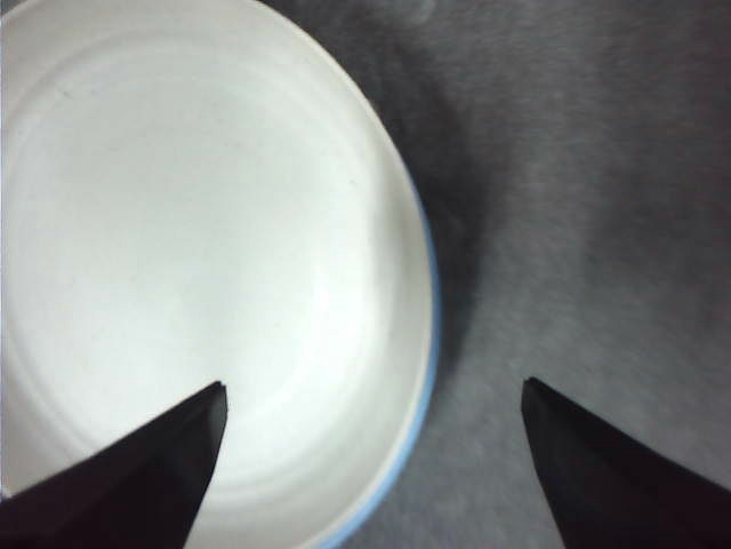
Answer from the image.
Quick one: is the white plate at (214, 220) leftward of the tool tip? Answer: yes
How much up-down offset separates the white plate at (214, 220) from the TCP's approach line in the tool frame? Reply in plain English. Answer: Roughly 0.7in up.
What distance is the white plate at (214, 220) from the camera at? Reply in plain English. Answer: It's roughly 7.9in from the lens.
